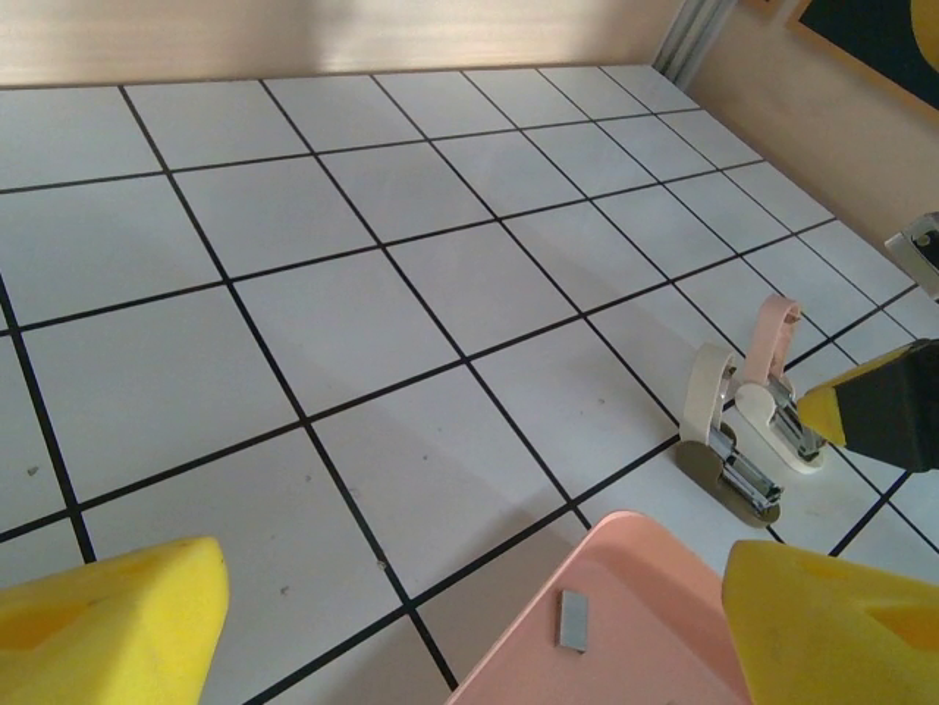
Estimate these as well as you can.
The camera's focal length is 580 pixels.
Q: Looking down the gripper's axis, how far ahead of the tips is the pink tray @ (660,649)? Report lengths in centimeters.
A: 10.7
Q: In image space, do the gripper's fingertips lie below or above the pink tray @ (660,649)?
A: Above.
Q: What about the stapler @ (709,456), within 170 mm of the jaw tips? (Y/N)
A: N.
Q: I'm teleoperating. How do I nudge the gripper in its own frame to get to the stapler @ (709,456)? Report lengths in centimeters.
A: 13.1 to the right, then 11.9 down, then 19.3 forward
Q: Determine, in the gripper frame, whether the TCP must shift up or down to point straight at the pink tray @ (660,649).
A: down
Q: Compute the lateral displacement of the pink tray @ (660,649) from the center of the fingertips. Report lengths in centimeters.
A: 8.6 to the right
